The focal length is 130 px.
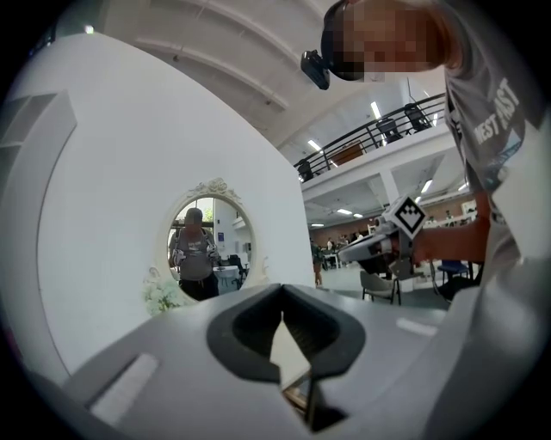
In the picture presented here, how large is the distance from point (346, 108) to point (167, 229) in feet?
17.78

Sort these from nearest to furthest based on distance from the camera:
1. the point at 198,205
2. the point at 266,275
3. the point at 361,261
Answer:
the point at 361,261 → the point at 198,205 → the point at 266,275

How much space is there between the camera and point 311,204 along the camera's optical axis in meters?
4.16

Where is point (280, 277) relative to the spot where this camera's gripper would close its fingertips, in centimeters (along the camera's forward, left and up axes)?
(75.4, -1.4, -34.0)

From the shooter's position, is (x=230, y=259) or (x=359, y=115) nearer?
(x=230, y=259)

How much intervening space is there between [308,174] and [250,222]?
3.34 m

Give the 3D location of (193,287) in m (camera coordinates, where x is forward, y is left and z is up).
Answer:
(0.506, 0.391, -0.311)

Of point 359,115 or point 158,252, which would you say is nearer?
point 158,252

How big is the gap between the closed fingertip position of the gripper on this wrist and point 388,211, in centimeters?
24.9

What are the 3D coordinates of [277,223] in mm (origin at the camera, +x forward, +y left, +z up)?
(975, -4, -22)

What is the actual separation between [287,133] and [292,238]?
14.452 feet

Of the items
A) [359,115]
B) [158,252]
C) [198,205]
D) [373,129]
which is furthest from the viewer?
[359,115]

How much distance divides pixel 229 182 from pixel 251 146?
46.1 cm

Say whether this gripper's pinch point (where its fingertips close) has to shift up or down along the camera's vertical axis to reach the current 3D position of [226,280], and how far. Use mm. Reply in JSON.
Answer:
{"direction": "down", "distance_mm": 265}

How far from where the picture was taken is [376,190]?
3.41 meters

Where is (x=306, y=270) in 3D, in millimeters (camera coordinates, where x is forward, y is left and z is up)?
(1148, -269, -460)

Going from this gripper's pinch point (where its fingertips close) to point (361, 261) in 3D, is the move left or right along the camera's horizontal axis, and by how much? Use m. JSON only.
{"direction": "right", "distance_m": 0.178}

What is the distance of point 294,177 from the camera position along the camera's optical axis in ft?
4.44

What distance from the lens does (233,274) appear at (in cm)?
66.8

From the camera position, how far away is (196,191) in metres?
0.59

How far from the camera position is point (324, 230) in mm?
6158

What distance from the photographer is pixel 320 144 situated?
15.936 ft

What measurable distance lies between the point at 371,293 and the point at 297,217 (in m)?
1.50

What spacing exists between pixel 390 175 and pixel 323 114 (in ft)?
9.33

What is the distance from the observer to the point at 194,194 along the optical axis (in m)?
0.58

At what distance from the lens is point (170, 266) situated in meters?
0.46

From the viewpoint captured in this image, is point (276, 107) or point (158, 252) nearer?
point (158, 252)
